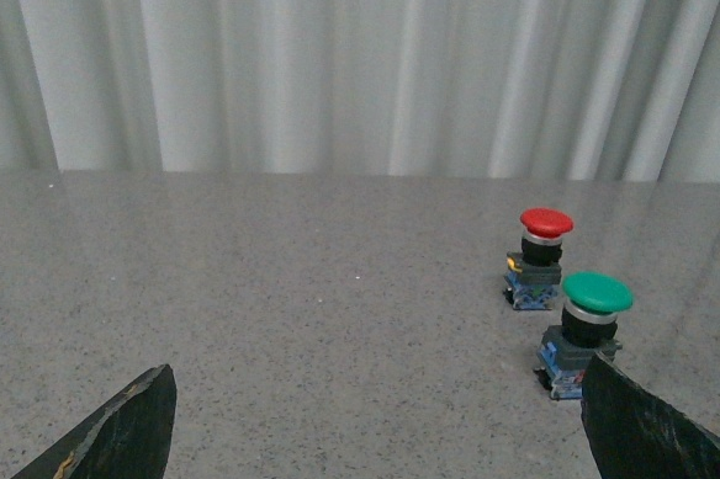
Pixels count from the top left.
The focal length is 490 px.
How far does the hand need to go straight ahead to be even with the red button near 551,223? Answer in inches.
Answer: 10.1 inches
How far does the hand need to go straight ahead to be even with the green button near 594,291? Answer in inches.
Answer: 6.3 inches
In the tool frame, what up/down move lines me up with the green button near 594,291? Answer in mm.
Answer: down 84 millimeters
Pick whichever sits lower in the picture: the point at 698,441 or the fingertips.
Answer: the point at 698,441
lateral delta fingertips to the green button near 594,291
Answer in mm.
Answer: right 146 millimeters
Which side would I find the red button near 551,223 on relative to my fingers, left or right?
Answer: right
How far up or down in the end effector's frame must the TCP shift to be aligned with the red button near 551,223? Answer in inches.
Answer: down 3.3 inches
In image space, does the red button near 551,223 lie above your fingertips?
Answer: yes
